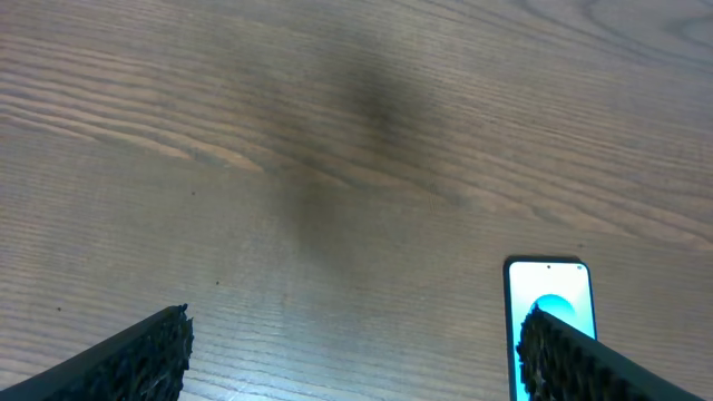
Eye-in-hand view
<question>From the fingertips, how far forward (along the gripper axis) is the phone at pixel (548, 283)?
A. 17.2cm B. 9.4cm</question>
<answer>A.</answer>
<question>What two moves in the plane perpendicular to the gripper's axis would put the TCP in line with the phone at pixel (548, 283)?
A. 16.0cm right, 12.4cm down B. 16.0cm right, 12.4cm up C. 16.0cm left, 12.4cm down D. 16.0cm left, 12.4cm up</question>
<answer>A.</answer>
